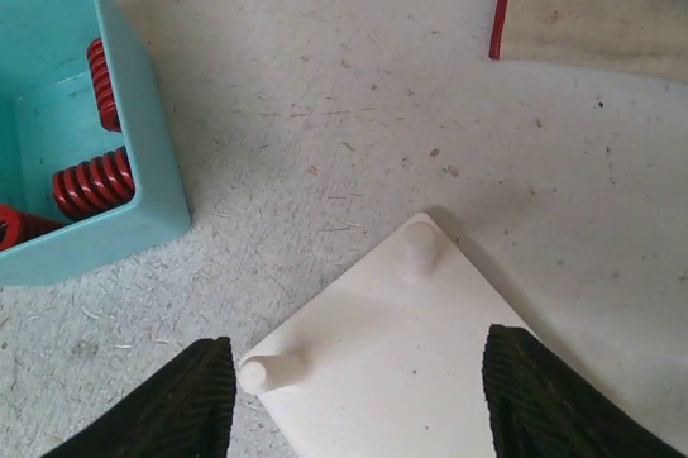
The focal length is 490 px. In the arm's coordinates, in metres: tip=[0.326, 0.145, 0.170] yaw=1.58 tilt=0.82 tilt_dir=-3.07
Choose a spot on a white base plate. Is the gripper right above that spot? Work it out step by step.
White base plate: at (383, 415)
Spot straight below the gripper: (375, 361)
Gap right in the image ≈ 0.003 m
Gap up in the image ≈ -0.024 m
Image right, in the arm's axes = (cos(yaw), sin(yaw)) = (cos(1.58), sin(1.58)) = (-0.009, 1.000)
Image up, in the arm's axes = (-sin(yaw), cos(yaw)) = (-1.000, -0.009)
Move = gap right × image right + gap up × image up = 0.003 × (-0.009, 1.000) + (-0.024) × (-1.000, -0.009) = (0.024, 0.003) m
Goal = tip + move = (0.326, 0.145) + (0.024, 0.003) = (0.350, 0.148) m
Distance to move = √(0.024² + 0.003²) = 0.024 m
Lined up (within 0.02 m)? 0.024 ≥ 0.02, so no
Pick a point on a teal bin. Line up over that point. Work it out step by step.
Teal bin: at (22, 115)
Spot straight below the gripper: (375, 361)
Gap right in the image ≈ -0.223 m
Gap up in the image ≈ 0.146 m
Image right, in the arm's axes = (cos(yaw), sin(yaw)) = (cos(1.58), sin(1.58)) = (-0.009, 1.000)
Image up, in the arm's axes = (-sin(yaw), cos(yaw)) = (-1.000, -0.009)
Move = gap right × image right + gap up × image up = -0.223 × (-0.009, 1.000) + 0.146 × (-1.000, -0.009) = (-0.144, -0.224) m
Goal = tip + move = (0.326, 0.145) + (-0.144, -0.224) = (0.182, -0.079) m
Distance to move = √((-0.144)² + (-0.224)²) = 0.266 m
Lined up to begin with (within 0.02 m)? 0.266 ≥ 0.02, so no
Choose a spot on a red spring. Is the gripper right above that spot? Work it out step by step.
Red spring: at (98, 185)
Spot straight below the gripper: (375, 361)
Gap right in the image ≈ -0.146 m
Gap up in the image ≈ 0.087 m
Image right, in the arm's axes = (cos(yaw), sin(yaw)) = (cos(1.58), sin(1.58)) = (-0.009, 1.000)
Image up, in the arm's axes = (-sin(yaw), cos(yaw)) = (-1.000, -0.009)
Move = gap right × image right + gap up × image up = -0.146 × (-0.009, 1.000) + 0.087 × (-1.000, -0.009) = (-0.086, -0.147) m
Goal = tip + move = (0.326, 0.145) + (-0.086, -0.147) = (0.240, -0.002) m
Distance to move = √((-0.086)² + (-0.147)²) = 0.170 m
Lined up (within 0.02 m)? 0.170 ≥ 0.02, so no
